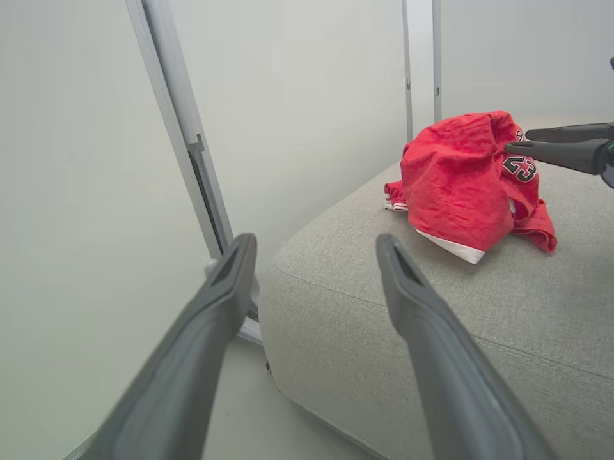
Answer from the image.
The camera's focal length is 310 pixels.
- nearest to cam (point <152, 372>|point <595, 280>): point <152, 372>
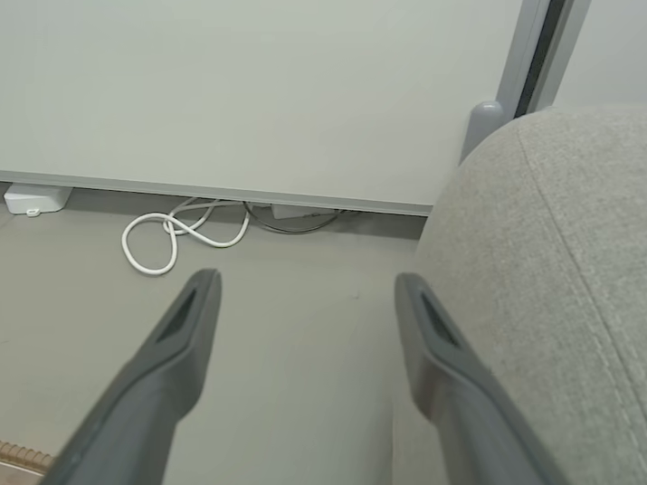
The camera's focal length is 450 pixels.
- nearest to cam (point <219, 33>|point <633, 479>): point <633, 479>
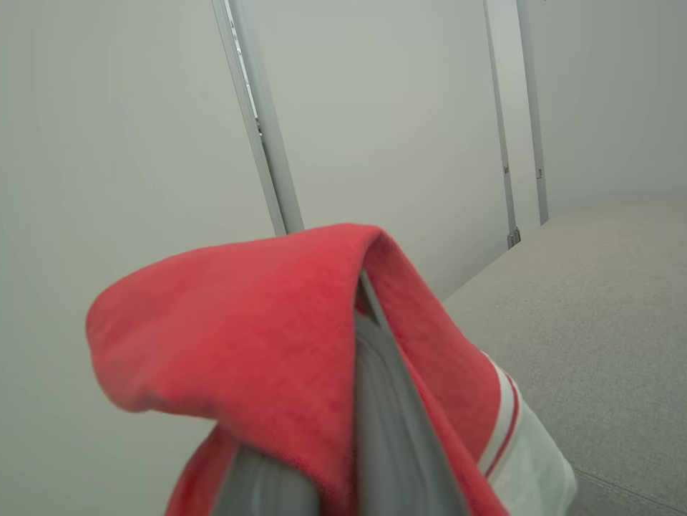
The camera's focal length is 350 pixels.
- nearest to cam (point <320, 44>|point <129, 168>): point <129, 168>
